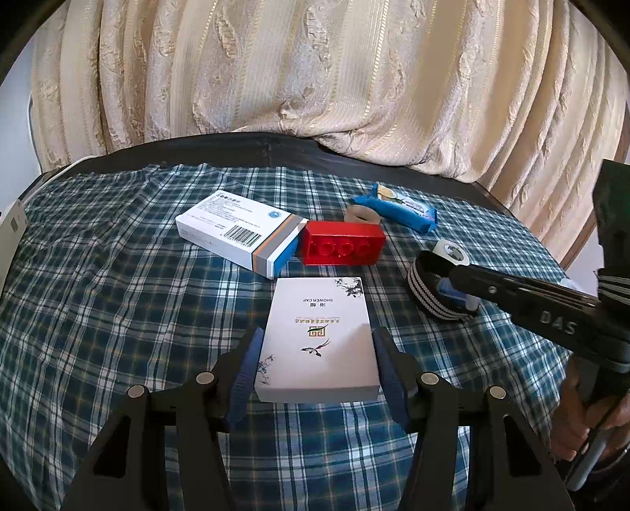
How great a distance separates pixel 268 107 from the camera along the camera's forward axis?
0.38 metres

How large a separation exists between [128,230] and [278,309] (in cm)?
17.8

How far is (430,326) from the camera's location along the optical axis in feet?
0.57

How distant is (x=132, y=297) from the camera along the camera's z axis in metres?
0.14

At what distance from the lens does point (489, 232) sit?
0.34m

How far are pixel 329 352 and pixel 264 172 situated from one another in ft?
0.90

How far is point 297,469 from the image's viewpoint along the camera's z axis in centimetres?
8.8

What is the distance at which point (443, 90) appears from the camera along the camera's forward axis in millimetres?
332

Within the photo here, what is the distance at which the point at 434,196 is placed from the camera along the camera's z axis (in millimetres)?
380

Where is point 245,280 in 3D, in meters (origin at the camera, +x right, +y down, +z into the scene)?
(-0.051, 0.018, 0.175)

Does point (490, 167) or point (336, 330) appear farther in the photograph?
point (490, 167)

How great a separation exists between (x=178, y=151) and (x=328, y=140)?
267mm

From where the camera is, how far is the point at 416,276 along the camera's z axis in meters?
0.18

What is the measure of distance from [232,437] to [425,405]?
0.10 metres

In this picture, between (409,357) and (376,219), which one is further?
(376,219)

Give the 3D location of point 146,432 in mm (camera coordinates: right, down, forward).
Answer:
(-50, 51, 44)

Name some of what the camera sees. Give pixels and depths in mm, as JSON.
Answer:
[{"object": "white shower cap box", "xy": [318, 335], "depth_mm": 118}, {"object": "medicine box", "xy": [240, 232], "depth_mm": 184}, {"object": "red brick", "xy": [341, 242], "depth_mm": 191}]

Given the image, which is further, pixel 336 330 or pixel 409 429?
pixel 336 330
